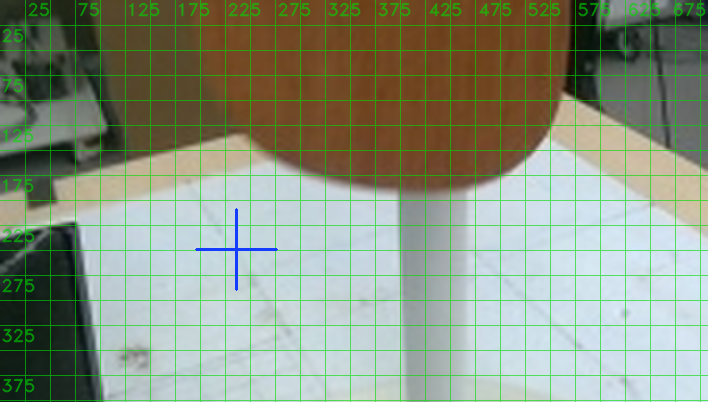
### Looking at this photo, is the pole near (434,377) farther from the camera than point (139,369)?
no

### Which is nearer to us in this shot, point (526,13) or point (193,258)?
point (526,13)

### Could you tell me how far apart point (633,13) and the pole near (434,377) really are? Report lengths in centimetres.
246.1cm

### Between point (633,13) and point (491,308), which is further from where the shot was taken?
point (633,13)

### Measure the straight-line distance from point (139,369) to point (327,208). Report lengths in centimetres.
18.1cm

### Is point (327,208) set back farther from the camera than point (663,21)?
no

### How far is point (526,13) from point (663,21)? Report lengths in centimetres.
275.4cm

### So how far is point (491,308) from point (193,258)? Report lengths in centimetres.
19.1cm

